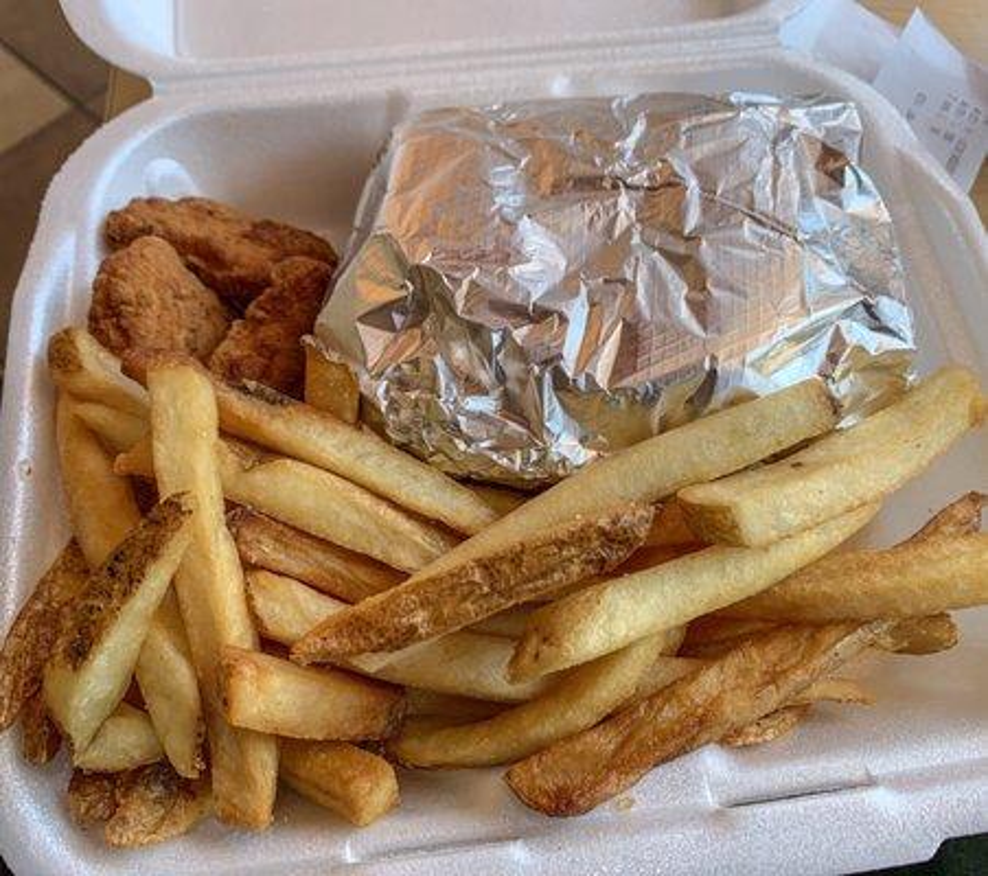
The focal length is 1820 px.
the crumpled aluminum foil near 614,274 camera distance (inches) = 16.4
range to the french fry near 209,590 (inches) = 14.8
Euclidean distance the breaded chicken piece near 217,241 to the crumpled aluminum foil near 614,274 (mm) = 112
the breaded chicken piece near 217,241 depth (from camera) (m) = 0.468
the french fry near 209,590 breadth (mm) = 13
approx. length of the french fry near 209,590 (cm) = 9.6
